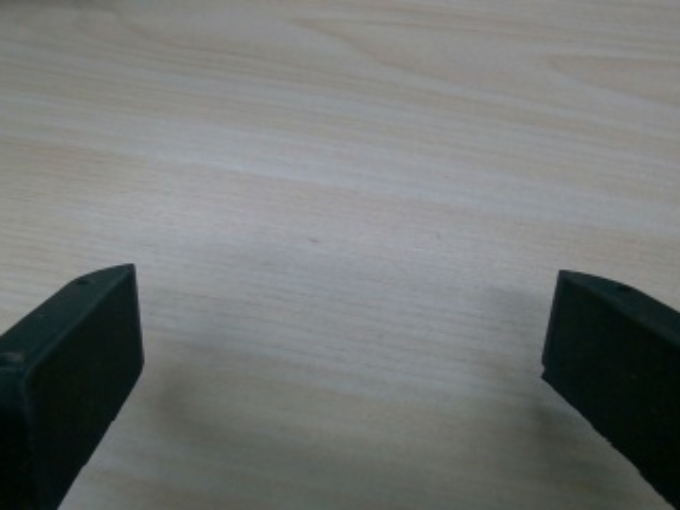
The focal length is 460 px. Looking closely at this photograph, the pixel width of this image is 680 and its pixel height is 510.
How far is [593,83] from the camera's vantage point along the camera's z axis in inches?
4.44

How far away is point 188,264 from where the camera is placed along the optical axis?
82 millimetres

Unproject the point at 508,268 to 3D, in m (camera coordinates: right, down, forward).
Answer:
(0.030, 0.003, 0.087)

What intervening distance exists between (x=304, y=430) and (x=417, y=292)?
3.0cm

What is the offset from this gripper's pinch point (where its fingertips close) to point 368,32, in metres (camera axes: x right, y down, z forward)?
(0.008, -0.062, 0.004)

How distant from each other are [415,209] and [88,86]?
0.079 metres

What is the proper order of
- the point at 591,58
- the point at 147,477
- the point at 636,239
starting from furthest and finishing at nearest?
the point at 591,58
the point at 636,239
the point at 147,477

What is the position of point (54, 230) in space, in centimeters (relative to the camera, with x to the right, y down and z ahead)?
(-5.4, -0.5, 8.3)

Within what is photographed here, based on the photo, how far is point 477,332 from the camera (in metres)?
0.080

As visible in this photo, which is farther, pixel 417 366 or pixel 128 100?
pixel 128 100

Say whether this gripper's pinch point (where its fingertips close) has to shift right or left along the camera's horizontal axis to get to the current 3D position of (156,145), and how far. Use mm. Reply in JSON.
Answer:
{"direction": "left", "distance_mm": 37}

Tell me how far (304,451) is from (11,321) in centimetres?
5.4

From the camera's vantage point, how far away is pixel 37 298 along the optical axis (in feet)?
0.250

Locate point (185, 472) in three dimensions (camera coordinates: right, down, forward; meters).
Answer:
(-0.023, 0.032, 0.066)

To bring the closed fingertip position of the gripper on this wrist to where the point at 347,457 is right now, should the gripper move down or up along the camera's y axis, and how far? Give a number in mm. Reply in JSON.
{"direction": "down", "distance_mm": 24}

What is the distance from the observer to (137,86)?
4.03 inches

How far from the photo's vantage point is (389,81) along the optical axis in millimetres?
109

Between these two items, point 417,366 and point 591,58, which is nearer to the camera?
point 417,366

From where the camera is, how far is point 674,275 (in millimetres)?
89

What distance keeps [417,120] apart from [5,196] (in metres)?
0.087

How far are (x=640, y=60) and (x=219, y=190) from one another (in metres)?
0.106

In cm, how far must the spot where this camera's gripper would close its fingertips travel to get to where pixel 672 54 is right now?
9.9

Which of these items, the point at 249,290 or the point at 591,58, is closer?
the point at 249,290

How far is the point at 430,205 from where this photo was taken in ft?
0.302

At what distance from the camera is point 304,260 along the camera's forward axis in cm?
8.4

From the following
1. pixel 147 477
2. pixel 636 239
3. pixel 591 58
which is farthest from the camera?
pixel 591 58
